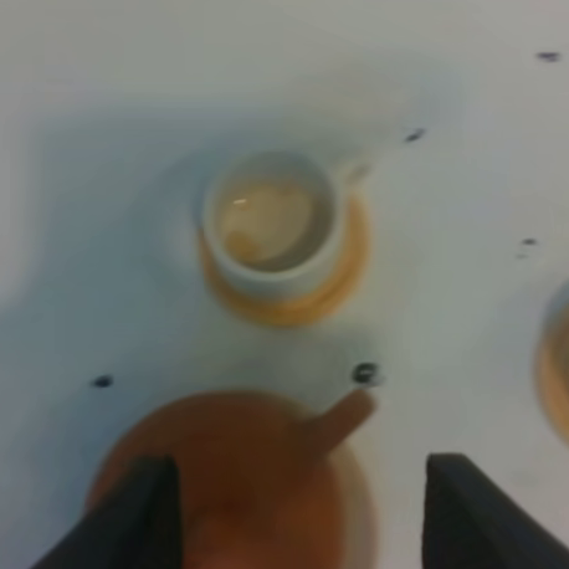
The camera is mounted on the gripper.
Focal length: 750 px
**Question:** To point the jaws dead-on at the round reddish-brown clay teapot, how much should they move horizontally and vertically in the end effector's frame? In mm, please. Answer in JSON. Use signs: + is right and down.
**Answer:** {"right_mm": -11, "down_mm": 74}

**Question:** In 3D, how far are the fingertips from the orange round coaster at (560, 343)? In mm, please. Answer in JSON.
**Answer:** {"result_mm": 209}

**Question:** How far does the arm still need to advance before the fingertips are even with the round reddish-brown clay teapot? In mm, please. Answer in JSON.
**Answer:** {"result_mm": 83}

